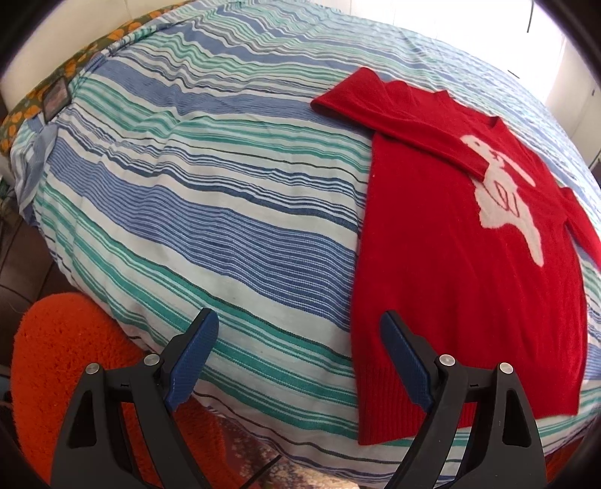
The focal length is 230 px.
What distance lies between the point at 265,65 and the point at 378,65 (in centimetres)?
22.9

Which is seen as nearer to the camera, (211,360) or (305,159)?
(211,360)

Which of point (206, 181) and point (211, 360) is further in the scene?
point (206, 181)

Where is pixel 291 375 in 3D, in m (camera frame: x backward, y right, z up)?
(-0.105, -0.003, -0.065)

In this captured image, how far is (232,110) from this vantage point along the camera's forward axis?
0.817 ft

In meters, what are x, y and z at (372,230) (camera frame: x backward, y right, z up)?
(-0.153, 0.051, 0.013)

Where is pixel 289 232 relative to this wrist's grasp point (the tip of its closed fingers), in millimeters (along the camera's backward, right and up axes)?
(-22, -5, 45)

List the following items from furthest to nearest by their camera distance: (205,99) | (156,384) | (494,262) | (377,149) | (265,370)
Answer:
(205,99) → (377,149) → (494,262) → (265,370) → (156,384)

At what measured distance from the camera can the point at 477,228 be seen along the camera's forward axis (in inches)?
6.16

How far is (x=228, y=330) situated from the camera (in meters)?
0.115

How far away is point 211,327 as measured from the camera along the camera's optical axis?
0.100 metres

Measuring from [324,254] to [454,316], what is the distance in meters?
0.096

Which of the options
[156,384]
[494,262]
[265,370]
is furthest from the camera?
[494,262]

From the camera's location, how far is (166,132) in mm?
237

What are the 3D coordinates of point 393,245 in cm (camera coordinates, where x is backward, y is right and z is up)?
(-14.7, 6.5, 0.2)

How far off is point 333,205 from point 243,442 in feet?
0.579

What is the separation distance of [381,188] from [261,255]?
10.9cm

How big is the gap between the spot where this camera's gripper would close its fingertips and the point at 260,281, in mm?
26

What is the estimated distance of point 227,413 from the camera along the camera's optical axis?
10.4 cm

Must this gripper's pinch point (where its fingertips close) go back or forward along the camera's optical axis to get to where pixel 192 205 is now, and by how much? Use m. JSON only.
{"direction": "forward", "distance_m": 0.036}

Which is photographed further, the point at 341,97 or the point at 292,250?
the point at 341,97

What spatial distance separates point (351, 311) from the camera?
0.414 ft

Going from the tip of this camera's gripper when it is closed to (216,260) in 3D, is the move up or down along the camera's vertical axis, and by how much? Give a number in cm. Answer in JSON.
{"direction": "up", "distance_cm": 2.7}

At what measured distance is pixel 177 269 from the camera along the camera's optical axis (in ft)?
0.438

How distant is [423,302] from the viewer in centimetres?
12.6

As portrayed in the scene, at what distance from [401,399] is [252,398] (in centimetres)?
8.0

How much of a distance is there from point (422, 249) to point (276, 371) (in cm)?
12.2
